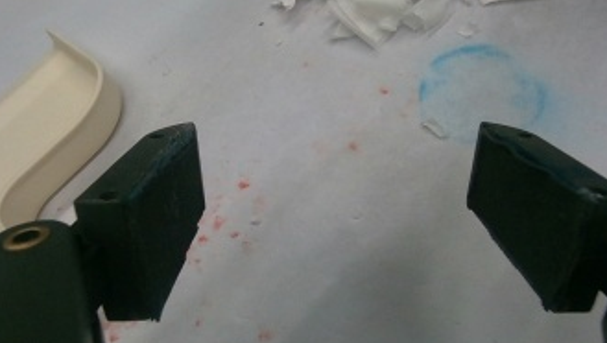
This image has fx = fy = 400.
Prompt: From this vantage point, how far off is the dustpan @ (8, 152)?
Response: The camera is 212 mm from the dustpan @ (8, 152).

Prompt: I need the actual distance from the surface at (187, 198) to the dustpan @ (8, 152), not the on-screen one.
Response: Best guess: 168 mm.

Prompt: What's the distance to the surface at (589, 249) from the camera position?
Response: Its depth is about 71 mm.

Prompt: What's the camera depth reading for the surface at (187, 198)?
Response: Maybe 102 mm.

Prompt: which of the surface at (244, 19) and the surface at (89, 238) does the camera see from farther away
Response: The surface at (244, 19), by depth.

